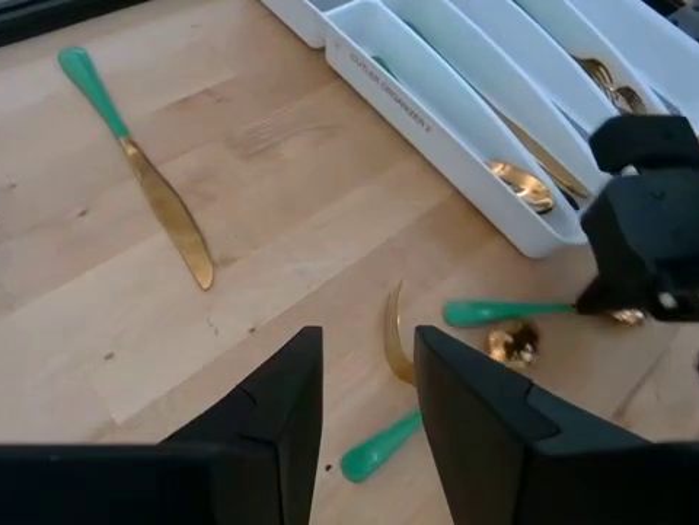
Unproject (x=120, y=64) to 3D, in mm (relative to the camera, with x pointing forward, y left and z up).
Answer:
(364, 182, 157)

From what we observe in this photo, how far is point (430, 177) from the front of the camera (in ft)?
1.253

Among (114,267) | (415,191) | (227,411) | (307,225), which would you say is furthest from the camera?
(415,191)

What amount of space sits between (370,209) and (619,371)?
0.689 feet

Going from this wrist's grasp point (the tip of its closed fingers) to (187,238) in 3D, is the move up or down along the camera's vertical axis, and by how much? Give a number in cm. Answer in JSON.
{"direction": "up", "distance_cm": 3.6}

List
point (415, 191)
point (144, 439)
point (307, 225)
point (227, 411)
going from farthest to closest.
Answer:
point (415, 191) > point (307, 225) > point (144, 439) > point (227, 411)

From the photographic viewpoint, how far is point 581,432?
6.2cm

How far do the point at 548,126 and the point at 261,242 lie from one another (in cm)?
26.6

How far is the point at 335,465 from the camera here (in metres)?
0.268

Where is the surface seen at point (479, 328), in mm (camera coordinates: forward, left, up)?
(330, -89, -46)

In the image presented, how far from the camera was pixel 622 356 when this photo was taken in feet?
1.135

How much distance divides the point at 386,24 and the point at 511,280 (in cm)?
23.3

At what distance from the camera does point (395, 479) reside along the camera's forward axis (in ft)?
0.894

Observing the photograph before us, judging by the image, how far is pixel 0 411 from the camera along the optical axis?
0.788ft

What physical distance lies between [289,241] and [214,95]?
0.466 ft

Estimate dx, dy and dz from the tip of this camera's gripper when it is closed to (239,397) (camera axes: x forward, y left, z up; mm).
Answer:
(-41, 20, 0)

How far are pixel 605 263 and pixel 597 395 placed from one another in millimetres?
125

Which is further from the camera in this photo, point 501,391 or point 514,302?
point 514,302

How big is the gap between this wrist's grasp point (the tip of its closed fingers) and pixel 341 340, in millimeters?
196

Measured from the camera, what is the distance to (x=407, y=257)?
34.3cm

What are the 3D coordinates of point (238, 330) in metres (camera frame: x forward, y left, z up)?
(0.291, 0.070, -0.042)

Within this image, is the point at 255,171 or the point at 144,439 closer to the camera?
the point at 144,439

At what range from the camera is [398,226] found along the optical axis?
1.158 ft

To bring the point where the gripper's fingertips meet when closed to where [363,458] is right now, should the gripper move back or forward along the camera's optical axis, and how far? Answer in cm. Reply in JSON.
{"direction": "forward", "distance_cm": 16.1}

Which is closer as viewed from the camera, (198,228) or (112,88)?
(198,228)

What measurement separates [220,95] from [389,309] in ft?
0.710

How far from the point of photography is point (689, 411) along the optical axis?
0.338m
